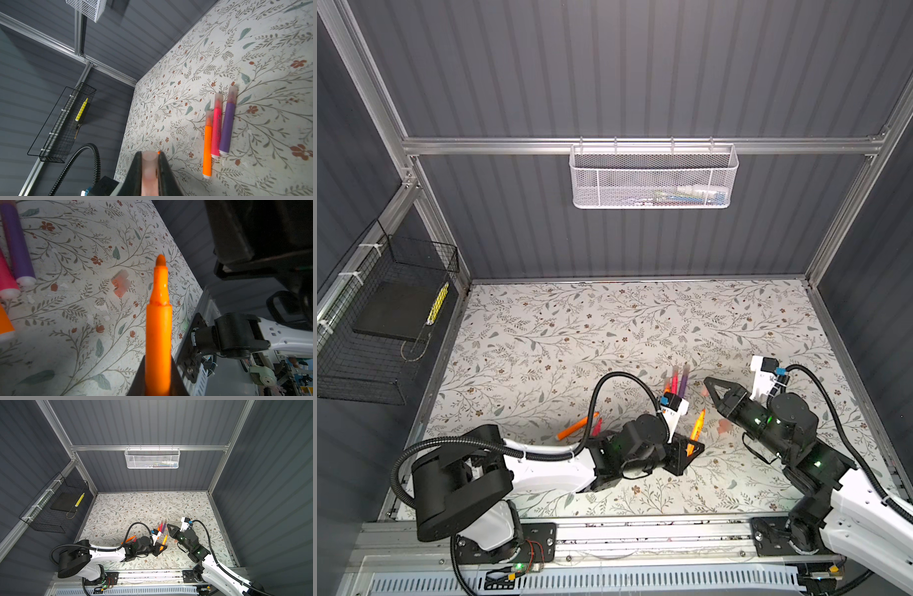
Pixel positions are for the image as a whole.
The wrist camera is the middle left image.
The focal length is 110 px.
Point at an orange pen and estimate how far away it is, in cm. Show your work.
Pixel: (158, 322)
Endpoints: (146, 324), (171, 325)
Span in pixels = √((171 - 146)² + (325 - 324)²) = 25 px
Real span ≈ 1.4 cm
Depth = focal length × real span / span in pixels = 110 × 1.4 / 25 = 6.2 cm
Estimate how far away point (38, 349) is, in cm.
12.0
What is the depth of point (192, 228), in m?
0.48
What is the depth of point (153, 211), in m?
0.42
